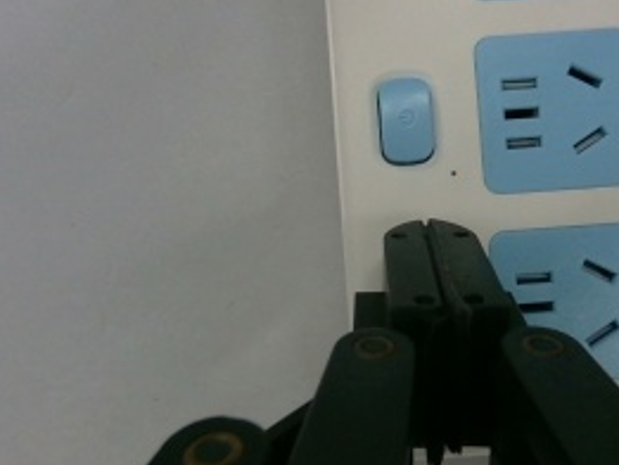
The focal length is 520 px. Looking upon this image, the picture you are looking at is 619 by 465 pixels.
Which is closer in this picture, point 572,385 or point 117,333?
point 572,385

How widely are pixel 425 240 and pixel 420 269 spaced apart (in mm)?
18

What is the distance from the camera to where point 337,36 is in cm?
11.4

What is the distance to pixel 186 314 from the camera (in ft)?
0.49

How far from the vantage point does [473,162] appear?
4.30 inches

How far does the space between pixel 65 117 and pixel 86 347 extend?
6.4cm

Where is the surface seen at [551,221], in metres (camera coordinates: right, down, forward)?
(0.053, -0.002, 0.106)

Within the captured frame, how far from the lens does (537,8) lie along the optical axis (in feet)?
0.35

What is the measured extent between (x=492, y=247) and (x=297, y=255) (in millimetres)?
55

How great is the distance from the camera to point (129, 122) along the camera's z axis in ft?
0.49

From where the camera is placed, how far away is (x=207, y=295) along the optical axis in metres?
0.15

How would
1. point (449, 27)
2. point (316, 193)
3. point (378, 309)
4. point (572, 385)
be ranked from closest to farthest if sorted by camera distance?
point (572, 385)
point (378, 309)
point (449, 27)
point (316, 193)

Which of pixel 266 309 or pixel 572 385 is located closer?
pixel 572 385

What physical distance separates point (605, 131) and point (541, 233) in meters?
0.03

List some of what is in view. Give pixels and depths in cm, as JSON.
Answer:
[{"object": "blue switch", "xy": [406, 119], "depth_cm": 10.9}]

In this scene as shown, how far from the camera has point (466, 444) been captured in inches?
3.04

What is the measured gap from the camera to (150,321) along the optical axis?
0.15 metres

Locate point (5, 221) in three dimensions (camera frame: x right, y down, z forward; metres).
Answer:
(-0.083, -0.003, 0.155)
